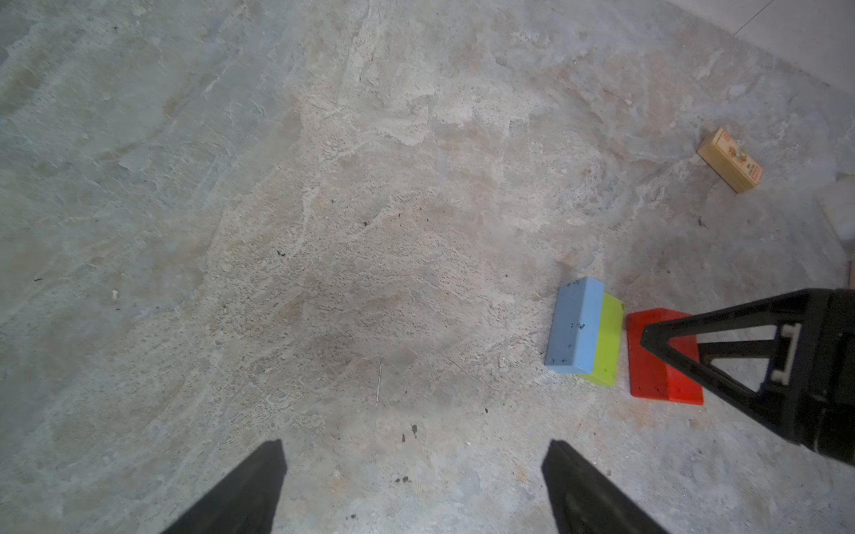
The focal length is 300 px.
(1) From the point of view of a person staring straight into this camera, is the red block at (657, 381) toward their left or right?
Solution: left
(2) If you read the photo like a line of English text, does the red block at (657, 381) come before or after the middle?
Solution: after
(3) Turning the photo upside down by flipping it top to bottom, on which side would the lime green block at (601, 377) appear, left or right?
Solution: right
